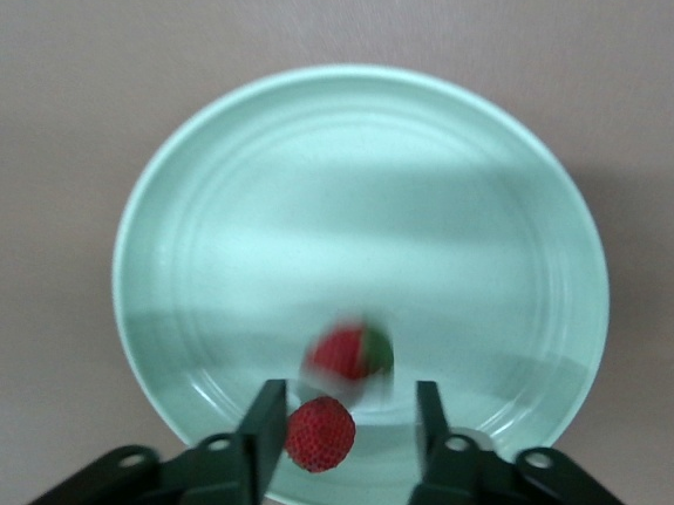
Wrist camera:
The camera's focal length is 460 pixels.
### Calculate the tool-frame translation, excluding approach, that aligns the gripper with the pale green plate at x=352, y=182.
0.1 centimetres to the left / 8.1 centimetres up

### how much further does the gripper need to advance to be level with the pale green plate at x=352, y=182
3.1 centimetres

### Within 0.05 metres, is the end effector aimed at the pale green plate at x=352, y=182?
No

